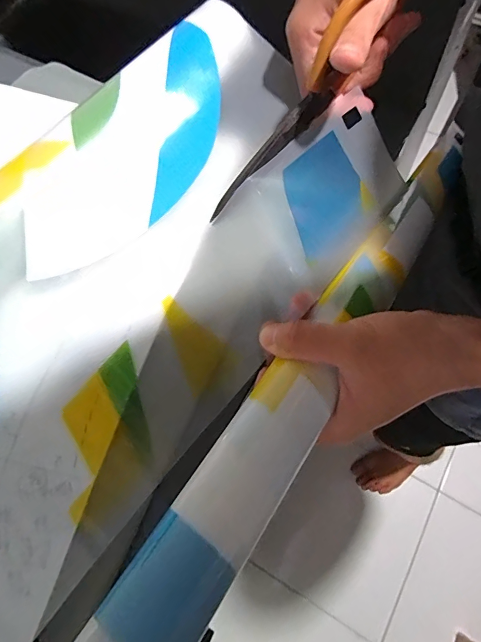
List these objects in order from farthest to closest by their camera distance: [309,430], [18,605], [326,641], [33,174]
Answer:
1. [326,641]
2. [33,174]
3. [18,605]
4. [309,430]

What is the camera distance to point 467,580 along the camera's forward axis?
3.146 ft

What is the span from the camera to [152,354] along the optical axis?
0.282m

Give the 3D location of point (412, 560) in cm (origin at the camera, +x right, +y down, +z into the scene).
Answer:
(42.9, 59.0, 102.7)

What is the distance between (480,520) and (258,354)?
1.074 metres

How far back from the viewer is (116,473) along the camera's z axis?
264 millimetres

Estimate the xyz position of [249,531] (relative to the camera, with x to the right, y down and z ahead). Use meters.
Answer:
(0.005, 0.101, 0.206)

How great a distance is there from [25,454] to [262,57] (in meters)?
0.334

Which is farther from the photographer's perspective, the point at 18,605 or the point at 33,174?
the point at 33,174

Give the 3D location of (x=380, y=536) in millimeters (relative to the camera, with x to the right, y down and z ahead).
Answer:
(365, 555, 1078)

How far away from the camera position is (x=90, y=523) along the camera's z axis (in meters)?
0.259

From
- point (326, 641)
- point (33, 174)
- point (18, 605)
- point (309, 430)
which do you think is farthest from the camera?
point (326, 641)

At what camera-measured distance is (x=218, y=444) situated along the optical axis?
22.9cm

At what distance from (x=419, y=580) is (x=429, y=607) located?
2.20 inches

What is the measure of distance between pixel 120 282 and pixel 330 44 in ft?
0.681

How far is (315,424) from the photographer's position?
9.21 inches

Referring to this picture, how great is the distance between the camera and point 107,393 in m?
0.277

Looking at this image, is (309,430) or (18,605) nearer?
(309,430)

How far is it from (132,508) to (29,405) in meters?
0.095

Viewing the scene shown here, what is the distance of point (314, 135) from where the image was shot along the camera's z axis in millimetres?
291

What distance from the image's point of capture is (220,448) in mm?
228

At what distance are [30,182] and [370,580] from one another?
1.157 meters
